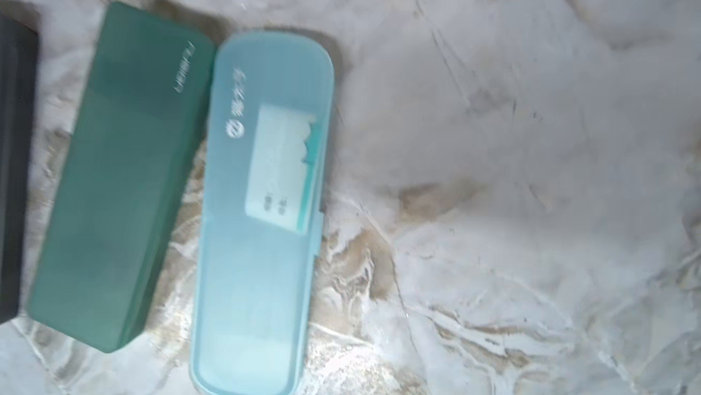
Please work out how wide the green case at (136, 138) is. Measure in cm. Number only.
7.3
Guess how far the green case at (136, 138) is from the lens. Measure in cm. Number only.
21.8
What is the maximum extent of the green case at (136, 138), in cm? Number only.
19.2
